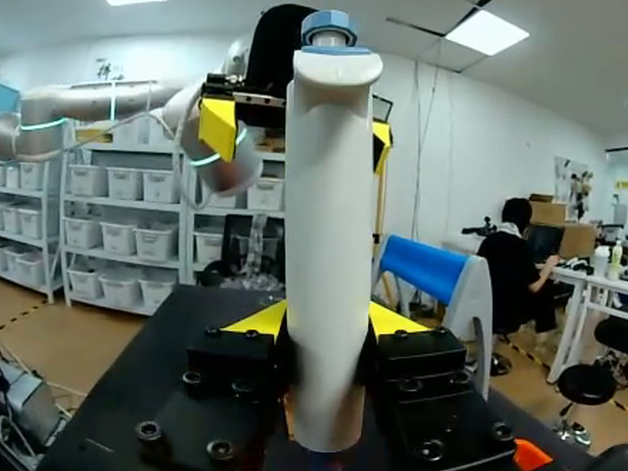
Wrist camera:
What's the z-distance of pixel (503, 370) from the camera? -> roughly 1.61 m
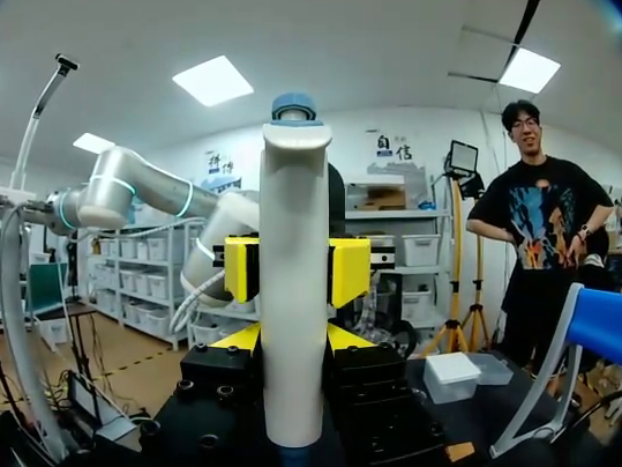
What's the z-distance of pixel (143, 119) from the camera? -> roughly 2.24 m
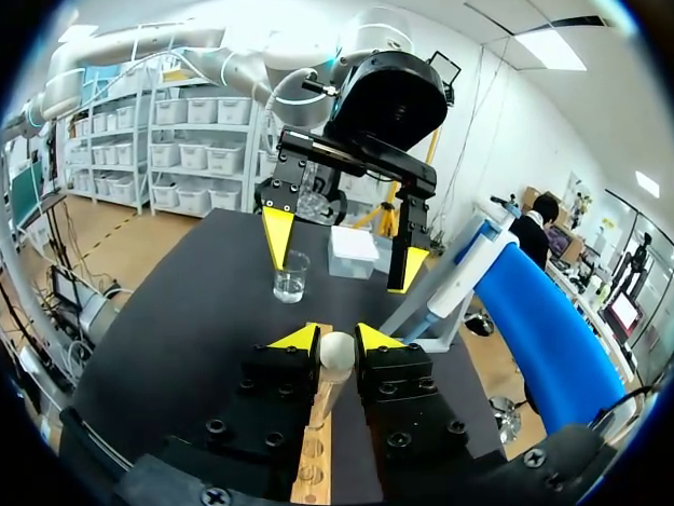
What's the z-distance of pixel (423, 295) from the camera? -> roughly 0.30 m
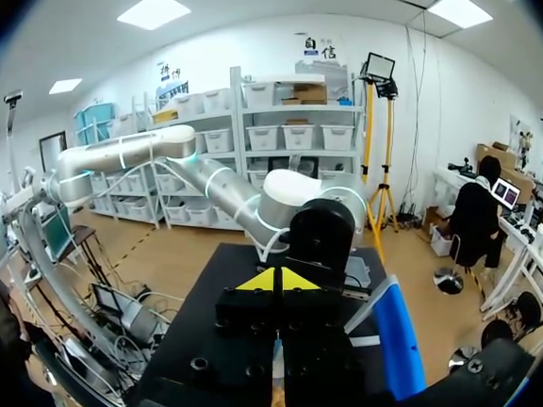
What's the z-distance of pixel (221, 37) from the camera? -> roughly 1.78 m
